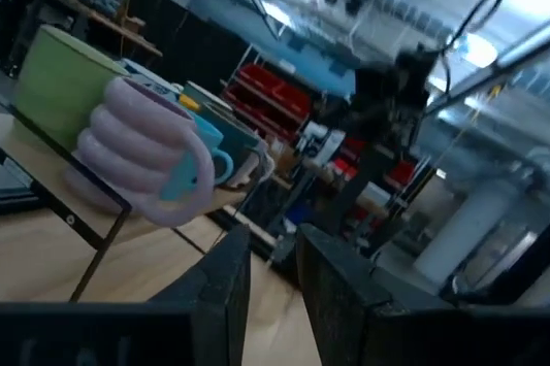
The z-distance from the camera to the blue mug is 39.0 centimeters.
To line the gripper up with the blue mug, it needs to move 8.8 centimeters to the left.
